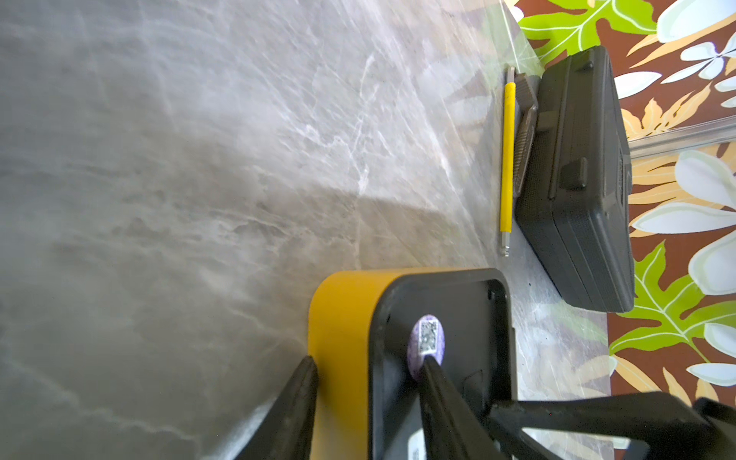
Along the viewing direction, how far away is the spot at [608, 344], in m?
I'd say 0.547 m.
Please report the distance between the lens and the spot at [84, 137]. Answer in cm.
That's 7.0 cm.
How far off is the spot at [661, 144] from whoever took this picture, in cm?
About 53.1 cm.
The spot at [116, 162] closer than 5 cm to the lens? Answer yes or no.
No.
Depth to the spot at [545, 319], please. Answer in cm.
The depth is 28.9 cm.
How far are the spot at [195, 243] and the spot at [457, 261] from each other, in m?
Roughly 0.157 m.
